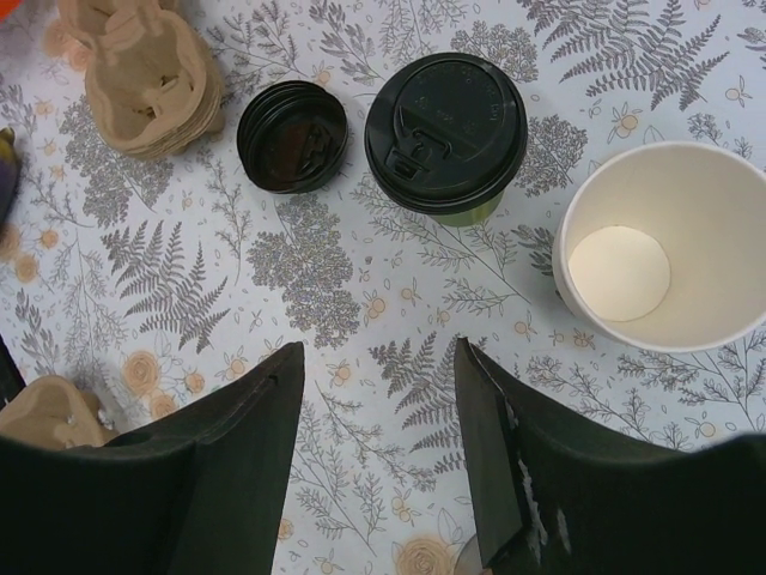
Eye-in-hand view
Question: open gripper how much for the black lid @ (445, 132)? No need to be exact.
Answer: Maybe 0.08 meters.

